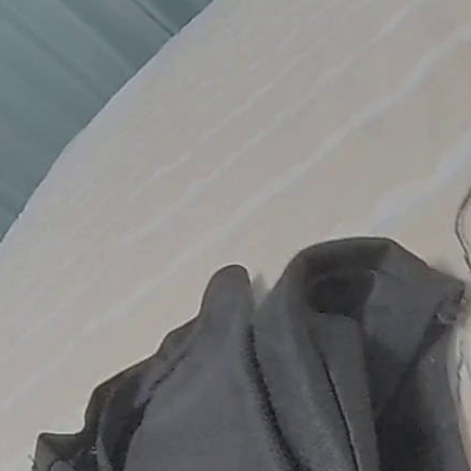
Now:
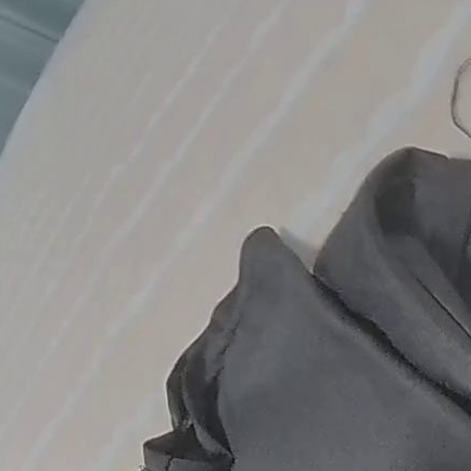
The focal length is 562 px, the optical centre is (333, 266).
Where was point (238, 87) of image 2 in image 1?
[283, 126]
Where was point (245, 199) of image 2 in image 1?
[244, 238]
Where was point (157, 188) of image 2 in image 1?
[180, 202]
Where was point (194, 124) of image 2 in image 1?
[234, 150]
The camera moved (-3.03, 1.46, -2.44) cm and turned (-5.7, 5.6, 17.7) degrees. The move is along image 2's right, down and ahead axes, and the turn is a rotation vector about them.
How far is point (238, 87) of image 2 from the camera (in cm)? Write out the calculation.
Same point in image 1: (283, 126)
Lens distortion: too large to triangulate
Depth by eye ≈ 33.4 cm
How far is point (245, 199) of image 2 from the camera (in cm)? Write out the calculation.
Same point in image 1: (244, 238)
Lens distortion: small
Without the rotation = (244, 238) rotated by (5.7, -5.6, -17.7) degrees = (173, 219)
Shift in x = 173 - 245 = -72 px
Pixels from centre = 173 - 333 = -160 px
Depth = (focal length * move right - pixels from centre * move ahead) / shift = (562 * (-3.03) - (-160) * (-2.44)) / (-72) = (-1702.86 - 390.4) / (-72) = -2093.26 / (-72) = 29.1 cm
